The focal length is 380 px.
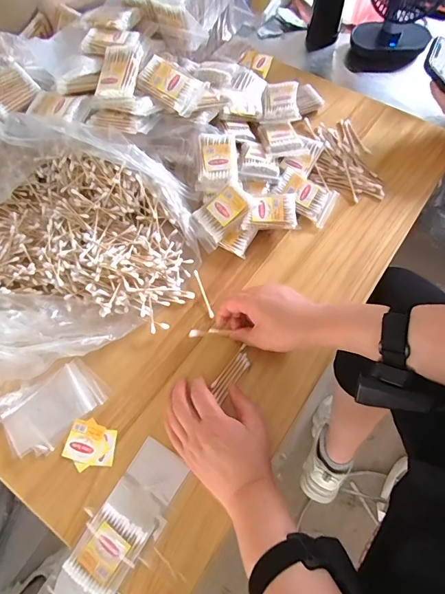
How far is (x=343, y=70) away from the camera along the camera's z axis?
2.732 feet

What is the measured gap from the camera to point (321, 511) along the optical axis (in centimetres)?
86.0

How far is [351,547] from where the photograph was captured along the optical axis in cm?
83.3

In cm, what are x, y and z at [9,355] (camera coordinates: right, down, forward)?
(-23.0, 6.3, 41.7)

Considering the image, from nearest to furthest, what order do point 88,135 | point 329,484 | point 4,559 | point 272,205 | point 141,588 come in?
point 141,588 < point 88,135 < point 272,205 < point 329,484 < point 4,559

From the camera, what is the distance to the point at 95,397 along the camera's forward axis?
468 millimetres

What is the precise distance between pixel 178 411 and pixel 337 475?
0.493 meters

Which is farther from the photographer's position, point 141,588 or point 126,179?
point 126,179

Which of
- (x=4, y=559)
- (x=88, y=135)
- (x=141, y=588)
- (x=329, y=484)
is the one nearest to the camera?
(x=141, y=588)

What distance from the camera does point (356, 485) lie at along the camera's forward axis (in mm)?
881

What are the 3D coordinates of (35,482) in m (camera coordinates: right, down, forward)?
(-0.210, 0.207, 0.431)

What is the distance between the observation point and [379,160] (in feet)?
1.983

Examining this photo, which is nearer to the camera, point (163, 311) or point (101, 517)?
point (101, 517)

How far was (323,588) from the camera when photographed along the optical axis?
300 millimetres

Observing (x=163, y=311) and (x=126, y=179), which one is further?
(x=126, y=179)

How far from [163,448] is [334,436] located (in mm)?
443

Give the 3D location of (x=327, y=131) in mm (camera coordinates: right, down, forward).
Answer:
(171, -270, 630)

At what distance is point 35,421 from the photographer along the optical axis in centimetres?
45.8

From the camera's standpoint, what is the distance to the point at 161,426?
1.513ft

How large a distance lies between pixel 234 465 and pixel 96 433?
17.4cm

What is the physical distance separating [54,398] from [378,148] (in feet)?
1.964

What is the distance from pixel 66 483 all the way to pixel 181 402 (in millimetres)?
160

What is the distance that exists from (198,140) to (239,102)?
0.104 m
